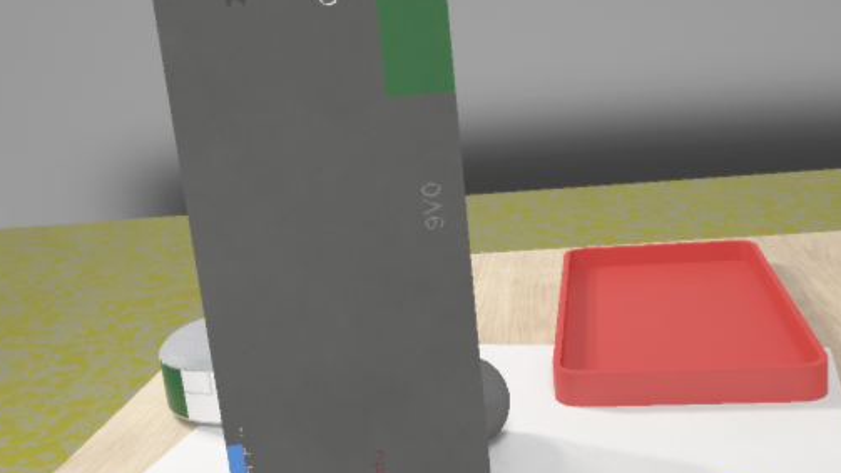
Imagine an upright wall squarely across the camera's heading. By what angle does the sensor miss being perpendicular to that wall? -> 76 deg
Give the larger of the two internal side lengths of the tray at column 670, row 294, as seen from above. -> 21.2 centimeters
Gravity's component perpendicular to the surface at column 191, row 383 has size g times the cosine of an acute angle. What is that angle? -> 90 deg
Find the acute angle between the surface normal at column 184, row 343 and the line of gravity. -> 0 deg
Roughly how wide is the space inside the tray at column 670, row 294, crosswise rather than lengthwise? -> 11.6 centimeters
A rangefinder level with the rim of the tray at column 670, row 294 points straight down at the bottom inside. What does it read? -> 1.3 centimeters
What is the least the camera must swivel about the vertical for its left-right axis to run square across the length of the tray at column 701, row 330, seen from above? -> 11 deg
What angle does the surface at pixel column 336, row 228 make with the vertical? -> 0 deg
